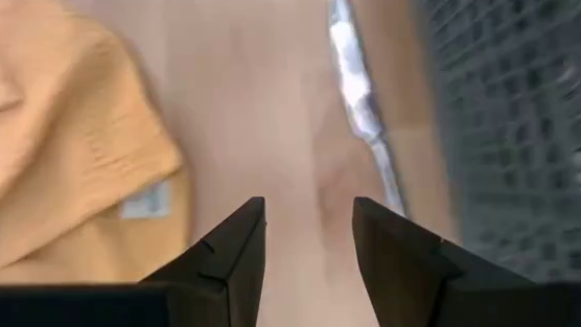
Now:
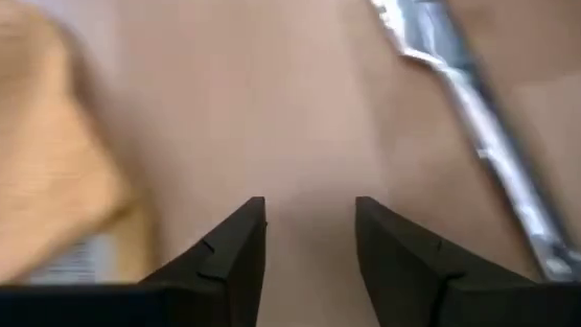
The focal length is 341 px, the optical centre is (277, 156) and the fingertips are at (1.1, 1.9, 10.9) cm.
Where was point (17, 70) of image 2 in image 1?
[106, 74]
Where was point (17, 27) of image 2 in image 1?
[104, 45]
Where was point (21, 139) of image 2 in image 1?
[115, 119]
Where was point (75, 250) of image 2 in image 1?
[152, 188]
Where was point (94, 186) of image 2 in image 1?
[165, 155]
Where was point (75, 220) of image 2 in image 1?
[154, 173]
